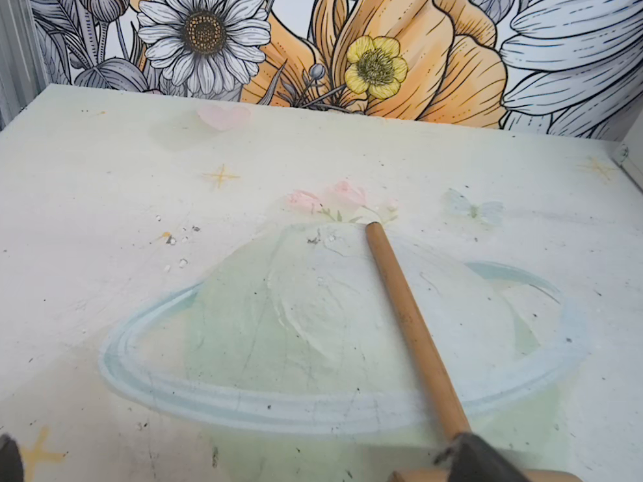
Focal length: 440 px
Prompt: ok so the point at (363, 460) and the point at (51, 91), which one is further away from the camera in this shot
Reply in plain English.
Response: The point at (51, 91), I'd say.

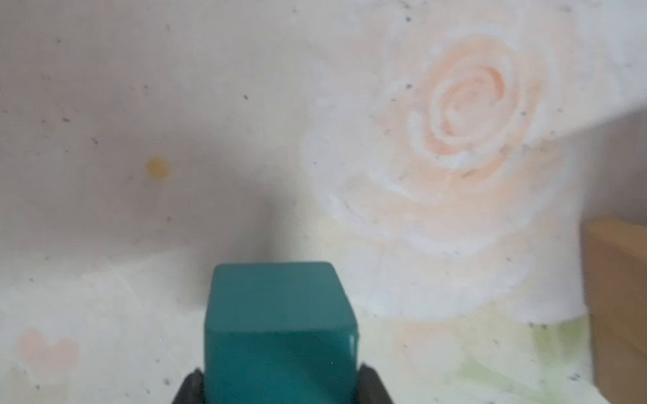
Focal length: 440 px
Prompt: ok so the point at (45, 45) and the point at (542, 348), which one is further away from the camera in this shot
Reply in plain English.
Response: The point at (542, 348), I'd say.

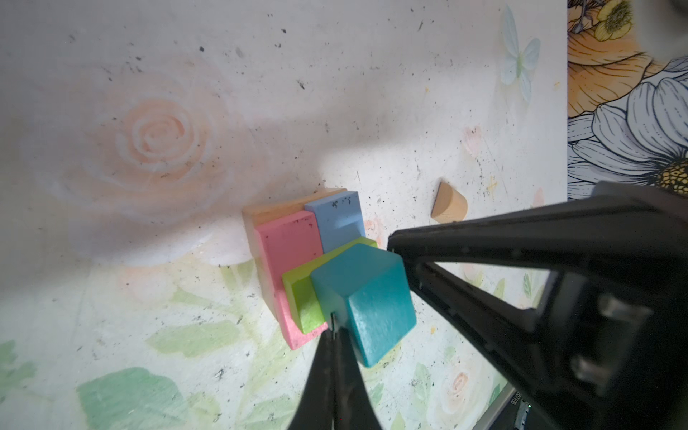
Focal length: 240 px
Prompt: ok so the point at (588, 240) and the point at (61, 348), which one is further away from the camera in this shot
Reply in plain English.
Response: The point at (61, 348), I'd say.

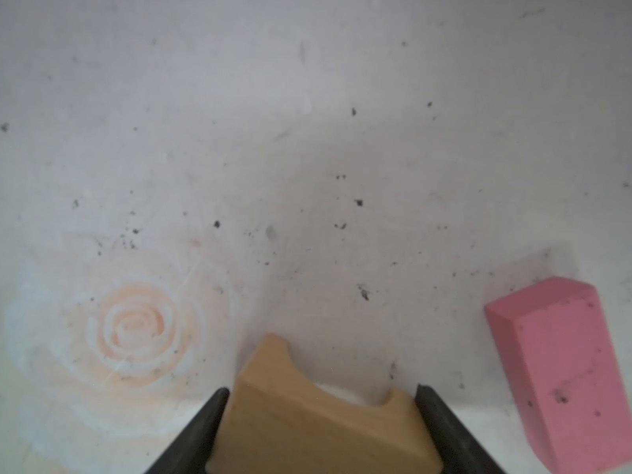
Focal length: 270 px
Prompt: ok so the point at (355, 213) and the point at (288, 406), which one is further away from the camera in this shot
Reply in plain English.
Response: The point at (355, 213), I'd say.

